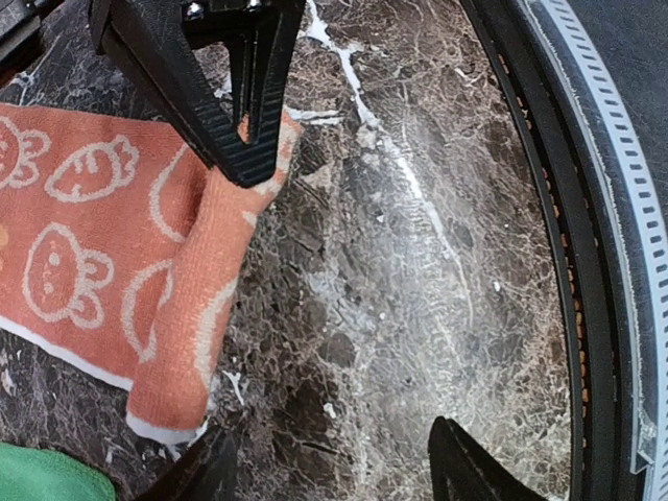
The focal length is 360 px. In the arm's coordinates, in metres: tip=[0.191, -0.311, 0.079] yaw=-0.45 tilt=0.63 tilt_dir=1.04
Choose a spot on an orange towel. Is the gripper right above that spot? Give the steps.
Orange towel: at (123, 237)
Spot straight below the gripper: (324, 397)
Gap right in the picture ≈ -0.095 m
Gap up in the picture ≈ 0.073 m
Picture right, in the arm's axes = (cos(yaw), sin(yaw)) = (cos(-0.45), sin(-0.45)) = (0.900, -0.435)
Picture up, in the arm's axes = (-sin(yaw), cos(yaw)) = (0.435, 0.900)
Move = gap right * picture right + gap up * picture up = -0.095 * (0.900, -0.435) + 0.073 * (0.435, 0.900) = (-0.054, 0.107) m
Goal = tip + move = (0.191, -0.311) + (-0.054, 0.107) = (0.137, -0.204) m
Length of the move = sqrt((-0.054)^2 + 0.107^2) = 0.120 m
Lined up (within 0.02 m)? 0.120 >= 0.02, so no
